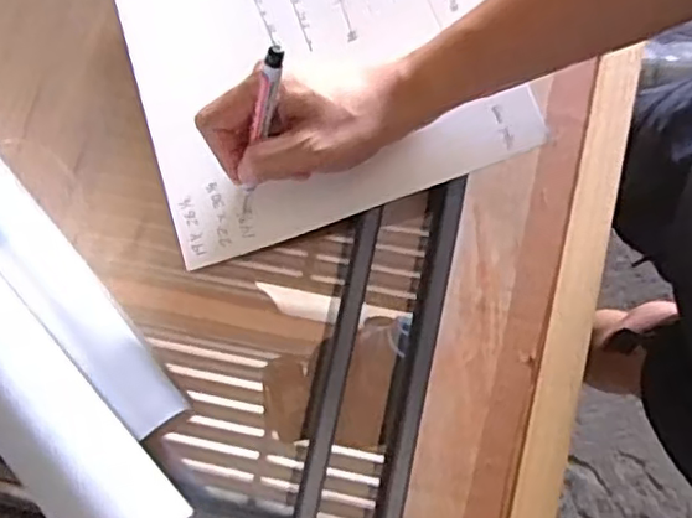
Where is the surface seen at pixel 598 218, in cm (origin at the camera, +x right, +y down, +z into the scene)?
(17.1, -2.7, 54.0)

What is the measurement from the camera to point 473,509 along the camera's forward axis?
49.6cm

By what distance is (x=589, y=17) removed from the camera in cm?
42.2

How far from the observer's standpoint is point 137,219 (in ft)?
1.710

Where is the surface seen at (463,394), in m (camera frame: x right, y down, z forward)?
(0.076, 0.089, 0.507)

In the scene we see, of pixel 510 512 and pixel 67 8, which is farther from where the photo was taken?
pixel 67 8

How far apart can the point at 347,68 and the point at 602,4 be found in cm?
16.6

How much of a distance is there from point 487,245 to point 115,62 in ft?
0.980

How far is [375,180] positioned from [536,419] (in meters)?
0.187

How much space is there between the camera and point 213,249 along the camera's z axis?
0.500 metres

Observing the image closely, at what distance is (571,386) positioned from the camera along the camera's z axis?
0.513 meters

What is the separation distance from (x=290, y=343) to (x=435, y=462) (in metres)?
0.122

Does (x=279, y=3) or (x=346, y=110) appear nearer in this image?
(x=346, y=110)

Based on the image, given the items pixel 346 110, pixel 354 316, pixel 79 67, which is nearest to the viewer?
pixel 346 110

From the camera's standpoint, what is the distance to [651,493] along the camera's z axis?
4.156 feet

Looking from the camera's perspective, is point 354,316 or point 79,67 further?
point 79,67

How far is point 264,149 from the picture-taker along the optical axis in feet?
1.415

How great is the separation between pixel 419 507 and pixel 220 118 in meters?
0.272

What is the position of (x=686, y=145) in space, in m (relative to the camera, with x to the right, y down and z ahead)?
(0.248, -0.083, 0.587)

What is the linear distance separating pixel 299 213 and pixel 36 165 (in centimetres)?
18.7

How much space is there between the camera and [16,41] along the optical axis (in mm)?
536

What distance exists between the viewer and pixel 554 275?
528 mm

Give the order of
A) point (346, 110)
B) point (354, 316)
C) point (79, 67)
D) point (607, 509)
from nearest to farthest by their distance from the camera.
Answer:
point (346, 110)
point (354, 316)
point (79, 67)
point (607, 509)
